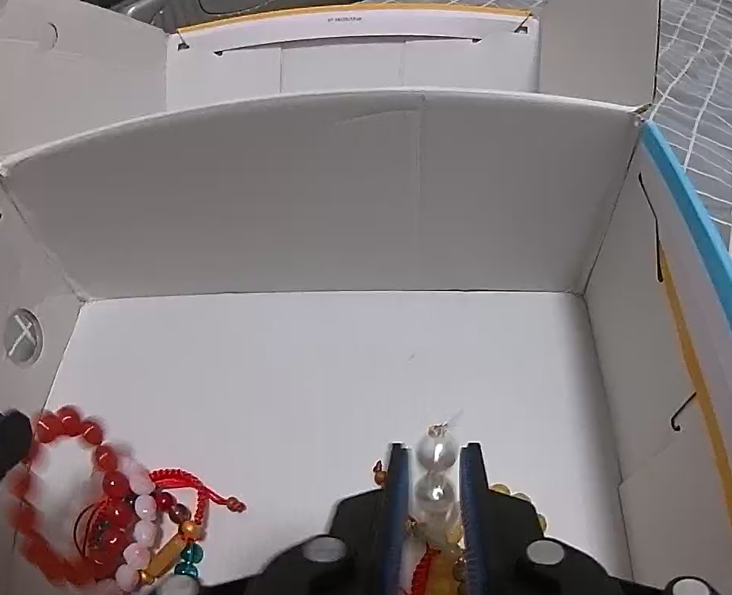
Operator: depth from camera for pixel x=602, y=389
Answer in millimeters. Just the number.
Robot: 211
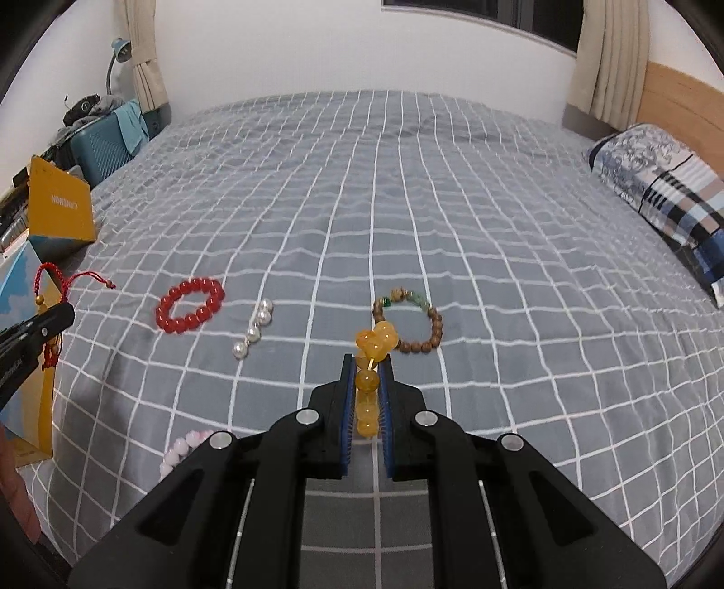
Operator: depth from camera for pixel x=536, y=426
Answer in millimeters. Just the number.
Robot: 157
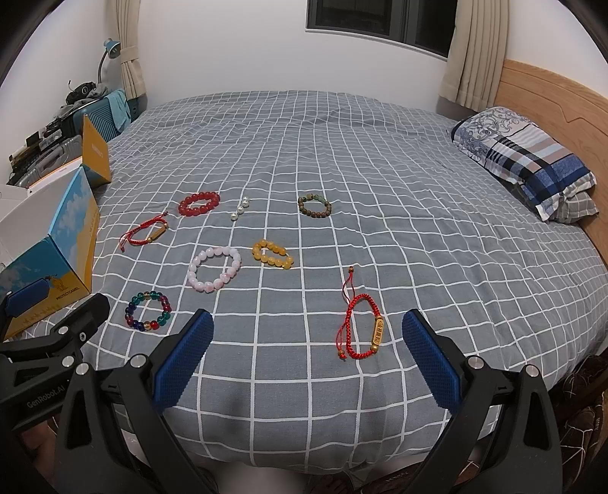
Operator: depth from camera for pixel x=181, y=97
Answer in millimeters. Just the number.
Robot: 978
